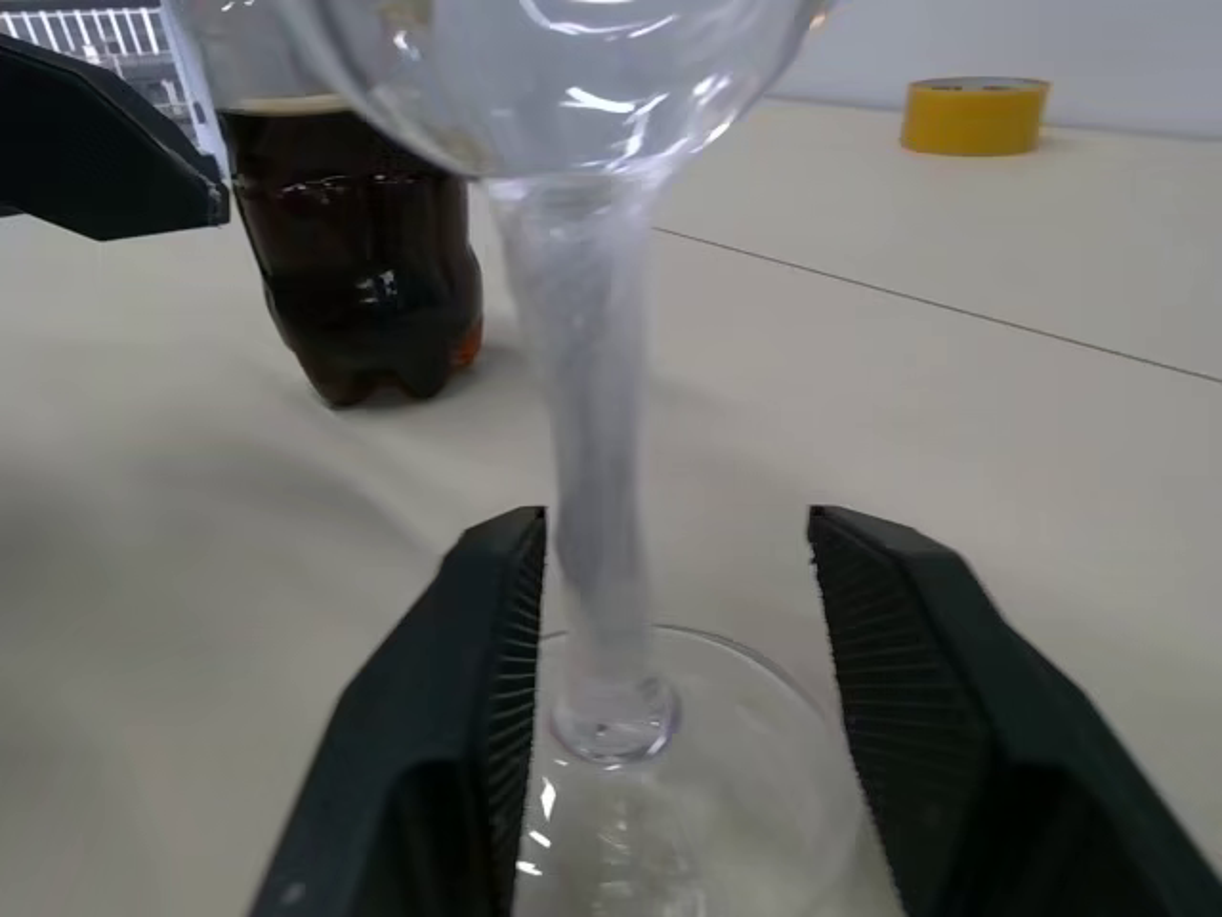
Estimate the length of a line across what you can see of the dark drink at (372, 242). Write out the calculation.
True span ≈ 6.3 cm
Edge pixels: (261, 265), (466, 223)
Span in the image = √((466 − 261)² + (265 − 223)²) = 209 px
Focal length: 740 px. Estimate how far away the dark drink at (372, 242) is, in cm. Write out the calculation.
Distance from the camera = focal length × true span / span in the image = 740 × 6.3 / 209 = 22.3 cm
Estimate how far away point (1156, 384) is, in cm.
21.6
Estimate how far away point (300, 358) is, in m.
0.234
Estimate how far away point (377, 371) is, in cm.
23.6
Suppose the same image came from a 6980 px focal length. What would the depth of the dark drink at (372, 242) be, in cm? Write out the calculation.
Distance from the camera = focal length × true span / span in the image = 6980 × 6.3 / 209 = 210.4 cm
